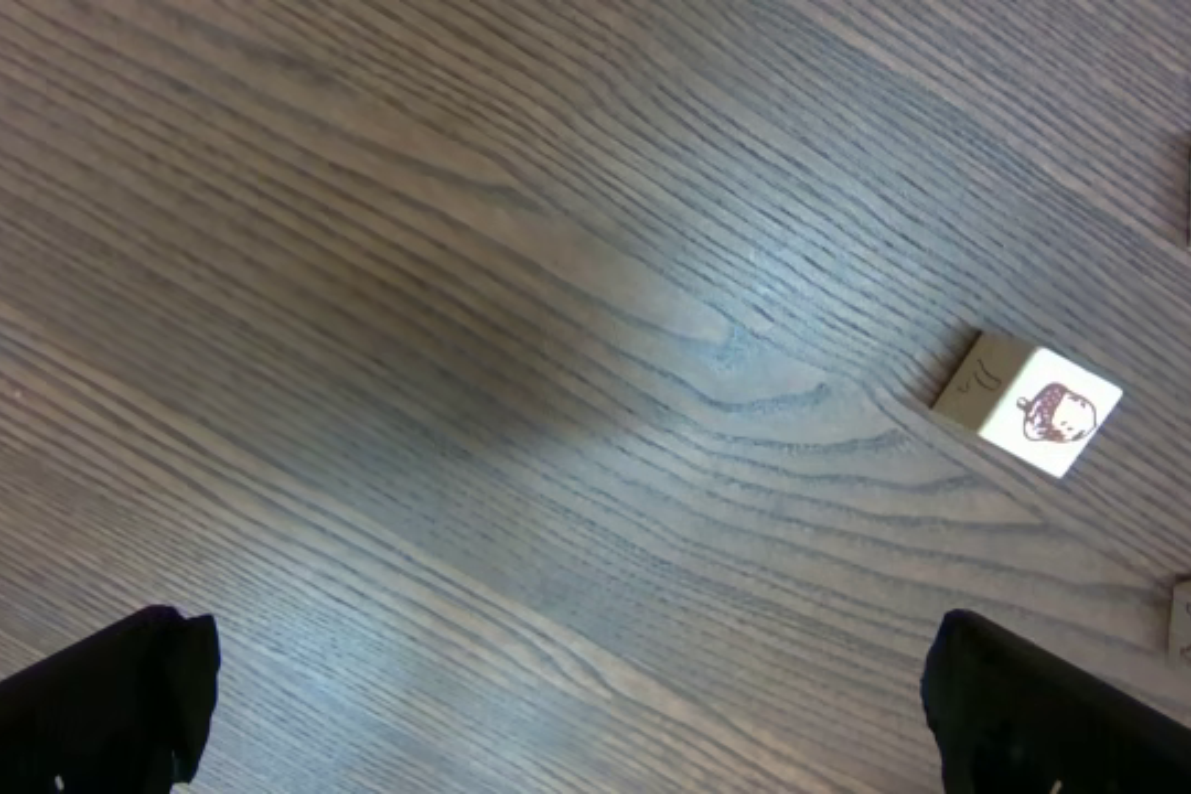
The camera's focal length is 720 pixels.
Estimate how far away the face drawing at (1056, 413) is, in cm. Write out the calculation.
True size ~ 2.0 cm
Endpoints: (1026, 413), (1095, 413)
Size in pixels = 1095 - 1026 = 69 px
Depth = focal length * true size / size in pixels = 720 * 2.0 / 69 = 20.9 cm
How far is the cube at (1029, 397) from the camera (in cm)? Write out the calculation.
True size ~ 3.0 cm
Endpoints: (1002, 449), (1053, 353)
Size in pixels = sqrt((1053 - 1002)**2 + (449 - 353)**2) = 109 px
Depth = focal length * true size / size in pixels = 720 * 3.0 / 109 = 19.8 cm
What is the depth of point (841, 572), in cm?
25.2
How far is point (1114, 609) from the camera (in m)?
0.26
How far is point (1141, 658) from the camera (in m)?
0.26
